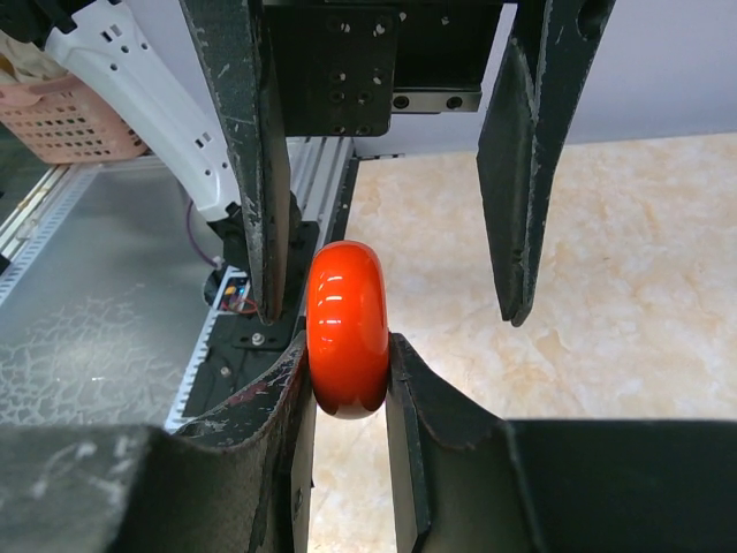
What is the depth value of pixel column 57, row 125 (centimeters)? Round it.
approximately 76 centimeters

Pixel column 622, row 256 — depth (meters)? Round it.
approximately 0.51 meters

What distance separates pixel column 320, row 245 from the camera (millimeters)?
approximately 601 millimeters

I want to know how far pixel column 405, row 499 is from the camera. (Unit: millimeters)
approximately 89 millimeters

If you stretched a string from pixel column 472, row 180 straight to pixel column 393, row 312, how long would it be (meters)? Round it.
approximately 0.24 meters

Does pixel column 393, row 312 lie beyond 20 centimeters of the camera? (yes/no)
yes

